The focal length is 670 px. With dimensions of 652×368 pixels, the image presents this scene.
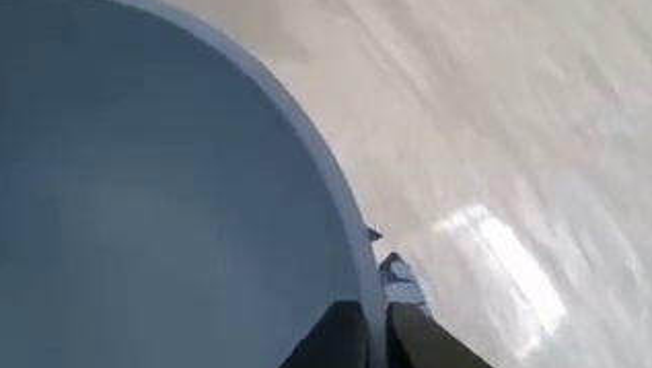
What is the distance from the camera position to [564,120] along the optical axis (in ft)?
0.87

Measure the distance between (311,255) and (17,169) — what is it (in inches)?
2.89

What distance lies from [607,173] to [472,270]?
2.50 inches

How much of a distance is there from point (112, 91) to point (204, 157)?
0.03 m

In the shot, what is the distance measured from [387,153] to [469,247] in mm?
50

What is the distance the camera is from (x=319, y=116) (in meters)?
0.28

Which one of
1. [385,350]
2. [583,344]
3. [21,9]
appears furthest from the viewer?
[583,344]

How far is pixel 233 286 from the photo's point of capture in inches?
5.67

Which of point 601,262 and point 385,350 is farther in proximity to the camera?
point 601,262

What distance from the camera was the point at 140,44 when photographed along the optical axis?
0.438ft

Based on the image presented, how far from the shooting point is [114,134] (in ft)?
0.48

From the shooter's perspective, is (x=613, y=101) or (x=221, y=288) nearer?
(x=221, y=288)

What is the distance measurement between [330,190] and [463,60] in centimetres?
17.9

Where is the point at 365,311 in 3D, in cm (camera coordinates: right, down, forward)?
(0.6, 1.9, 9.9)

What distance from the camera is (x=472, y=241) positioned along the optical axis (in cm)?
25.4

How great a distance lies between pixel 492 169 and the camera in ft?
0.86

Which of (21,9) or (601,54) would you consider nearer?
(21,9)

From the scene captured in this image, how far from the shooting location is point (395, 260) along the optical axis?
20.6cm

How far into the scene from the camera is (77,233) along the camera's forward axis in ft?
0.50

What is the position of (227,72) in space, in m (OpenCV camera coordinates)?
(-0.019, -0.021, 0.128)

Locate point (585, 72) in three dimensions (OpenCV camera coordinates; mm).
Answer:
(103, -44, 271)

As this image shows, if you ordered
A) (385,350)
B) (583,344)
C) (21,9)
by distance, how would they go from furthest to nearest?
(583,344)
(21,9)
(385,350)

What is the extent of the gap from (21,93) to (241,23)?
0.554ft
